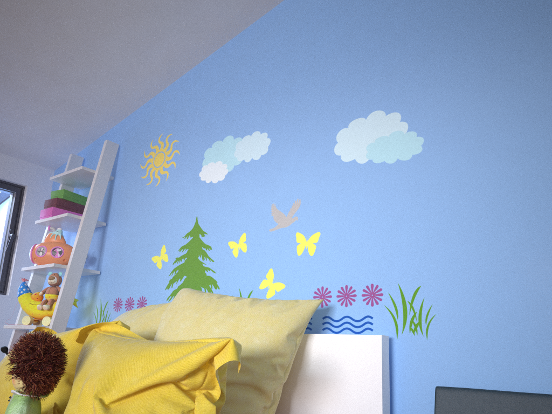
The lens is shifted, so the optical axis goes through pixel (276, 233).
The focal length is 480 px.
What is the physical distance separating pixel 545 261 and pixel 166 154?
179 centimetres

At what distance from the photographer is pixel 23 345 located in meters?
1.24

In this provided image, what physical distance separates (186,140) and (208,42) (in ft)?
1.59

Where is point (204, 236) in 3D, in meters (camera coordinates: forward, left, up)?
(2.14, 0.32, -0.02)

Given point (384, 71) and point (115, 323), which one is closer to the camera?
point (115, 323)

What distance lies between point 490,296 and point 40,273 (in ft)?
7.47

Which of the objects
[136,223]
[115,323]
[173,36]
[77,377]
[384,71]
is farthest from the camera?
[136,223]

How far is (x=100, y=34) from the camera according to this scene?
2.18m

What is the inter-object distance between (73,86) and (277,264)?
4.93 ft

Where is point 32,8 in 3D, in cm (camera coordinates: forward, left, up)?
(201, 102, 94)

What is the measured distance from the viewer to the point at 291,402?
1580mm

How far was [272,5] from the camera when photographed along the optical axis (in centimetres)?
217

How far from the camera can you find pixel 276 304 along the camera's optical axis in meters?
1.56

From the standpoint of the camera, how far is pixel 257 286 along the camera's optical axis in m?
1.89

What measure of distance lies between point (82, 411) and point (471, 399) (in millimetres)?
1001

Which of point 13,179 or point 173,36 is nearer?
point 173,36

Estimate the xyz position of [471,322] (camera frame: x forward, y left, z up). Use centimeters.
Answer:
(137, -56, -26)

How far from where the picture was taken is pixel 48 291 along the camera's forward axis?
242 centimetres

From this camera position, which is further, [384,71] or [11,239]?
[11,239]

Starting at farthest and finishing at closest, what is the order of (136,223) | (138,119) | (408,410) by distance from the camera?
(138,119) → (136,223) → (408,410)

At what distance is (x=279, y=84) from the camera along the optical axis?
2.05 m

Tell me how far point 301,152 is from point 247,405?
983 millimetres

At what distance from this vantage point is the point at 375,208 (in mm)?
1638
